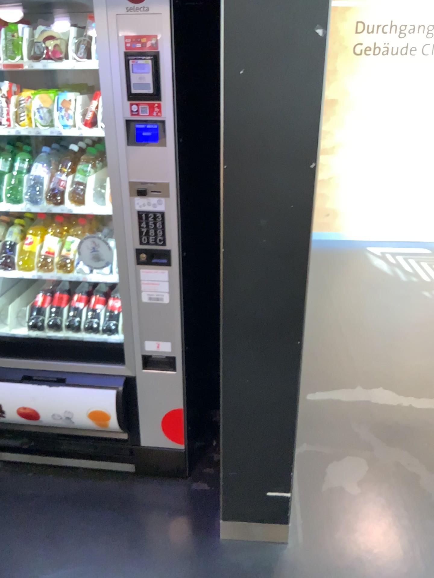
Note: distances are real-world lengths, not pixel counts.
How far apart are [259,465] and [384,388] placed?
4.01 ft

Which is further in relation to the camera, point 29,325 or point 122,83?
point 29,325

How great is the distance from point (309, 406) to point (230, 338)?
1205mm

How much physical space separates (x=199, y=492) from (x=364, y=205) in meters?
3.57

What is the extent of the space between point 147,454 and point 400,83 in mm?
3866

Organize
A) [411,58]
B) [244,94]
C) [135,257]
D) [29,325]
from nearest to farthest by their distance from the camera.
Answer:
[244,94], [135,257], [29,325], [411,58]

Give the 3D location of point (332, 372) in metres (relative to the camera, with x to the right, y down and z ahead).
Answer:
(0.66, 0.51, 2.74)

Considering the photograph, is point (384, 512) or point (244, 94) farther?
point (384, 512)

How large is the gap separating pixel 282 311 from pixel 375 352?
1.75m

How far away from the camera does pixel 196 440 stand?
2152 mm

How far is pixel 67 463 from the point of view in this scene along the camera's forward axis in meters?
2.06

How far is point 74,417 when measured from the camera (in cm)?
191

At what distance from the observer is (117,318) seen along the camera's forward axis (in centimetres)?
196

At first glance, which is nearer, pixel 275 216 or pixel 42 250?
pixel 275 216

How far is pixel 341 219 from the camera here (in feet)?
15.9

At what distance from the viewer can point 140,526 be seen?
5.95ft

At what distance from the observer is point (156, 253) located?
1634 mm

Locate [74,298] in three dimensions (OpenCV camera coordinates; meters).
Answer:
(-0.59, 0.06, 2.03)

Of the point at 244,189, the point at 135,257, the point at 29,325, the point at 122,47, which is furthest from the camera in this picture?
the point at 29,325

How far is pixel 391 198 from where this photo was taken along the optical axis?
4719 mm

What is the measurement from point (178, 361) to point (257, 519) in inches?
24.8

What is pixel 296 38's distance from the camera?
1109 millimetres

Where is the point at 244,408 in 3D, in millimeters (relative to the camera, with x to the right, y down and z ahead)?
(89, 400, 1537)
